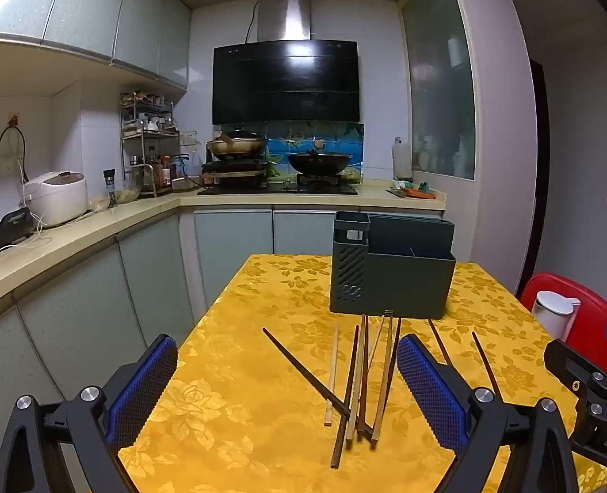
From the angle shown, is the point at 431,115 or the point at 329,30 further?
the point at 329,30

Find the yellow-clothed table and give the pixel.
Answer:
[242, 455]

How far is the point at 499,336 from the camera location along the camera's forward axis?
366 millimetres

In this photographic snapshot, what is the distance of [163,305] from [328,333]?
89.5cm

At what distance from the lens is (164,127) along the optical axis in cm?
135.6

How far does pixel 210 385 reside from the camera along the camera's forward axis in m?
0.29

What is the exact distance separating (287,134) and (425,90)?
0.86 m

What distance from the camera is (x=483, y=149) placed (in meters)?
0.76

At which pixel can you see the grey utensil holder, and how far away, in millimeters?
[392, 274], 423 millimeters

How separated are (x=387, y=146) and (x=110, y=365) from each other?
69.31 inches

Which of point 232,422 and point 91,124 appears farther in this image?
point 91,124

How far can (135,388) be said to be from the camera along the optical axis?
0.07 meters

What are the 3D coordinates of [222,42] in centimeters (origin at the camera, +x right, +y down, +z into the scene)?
(-49.6, -135.1, 135.8)

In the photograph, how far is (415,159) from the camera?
147.6cm

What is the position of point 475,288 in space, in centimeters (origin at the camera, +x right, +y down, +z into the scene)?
(40.8, 9.2, 54.3)

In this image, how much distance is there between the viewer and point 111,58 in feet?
2.39

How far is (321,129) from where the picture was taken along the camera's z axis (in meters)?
1.54

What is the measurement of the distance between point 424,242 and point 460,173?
725 mm

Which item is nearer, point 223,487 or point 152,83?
point 223,487
